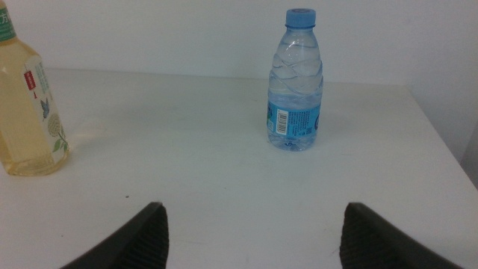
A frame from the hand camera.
**Question:** How far should the hand move laterally to line up with the blue cap at column 299, row 16? Answer in a sentence.
**Answer:** The lateral move that lines the hand up with the blue cap at column 299, row 16 is 5.5 cm right.

**Question:** Does the bottle at column 296, row 79 appear on the left or right relative to the tool tip? Answer in a sentence.
**Answer:** Horizontally, the bottle at column 296, row 79 is offset from the gripper to the right.

**Question:** My camera shows the blue cap at column 299, row 16; should I move up or down in this frame to point straight at it? Answer in a sentence.
**Answer:** Going by the hand-eye camera, the hand must shift toward the blue cap at column 299, row 16 up.

**Question:** Please estimate how far the blue cap at column 299, row 16 lies ahead of the gripper tips along its pointing axis. Answer in a sentence.
**Answer:** Moving straight along its axis, the tool tip reaches the level of the blue cap at column 299, row 16 after 26.8 cm.

**Question:** would 54 cm of forward travel leave the gripper short of the bottle at column 296, row 79
Yes or no?
**Answer:** No.

